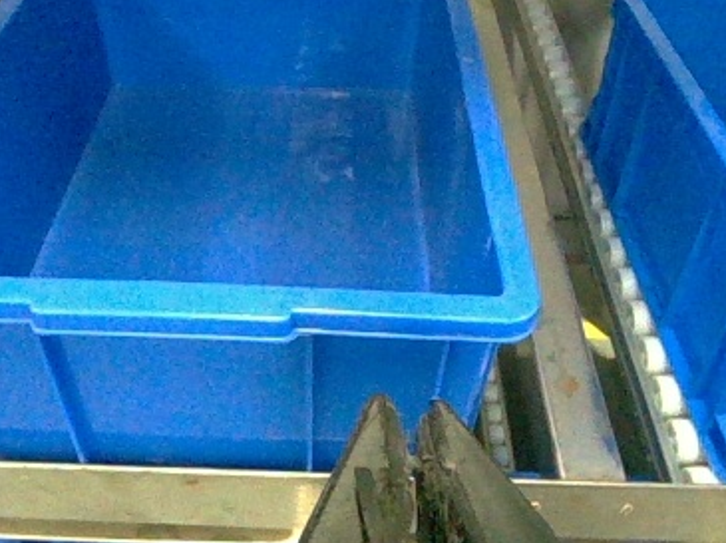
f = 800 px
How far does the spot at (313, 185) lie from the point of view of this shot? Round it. 71 cm
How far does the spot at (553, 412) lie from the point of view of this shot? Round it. 50 cm
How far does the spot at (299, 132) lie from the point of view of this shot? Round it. 78 cm
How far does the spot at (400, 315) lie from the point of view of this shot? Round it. 36 cm
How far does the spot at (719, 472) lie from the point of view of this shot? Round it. 50 cm
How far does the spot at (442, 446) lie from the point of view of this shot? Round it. 9 cm
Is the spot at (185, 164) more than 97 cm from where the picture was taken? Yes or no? no
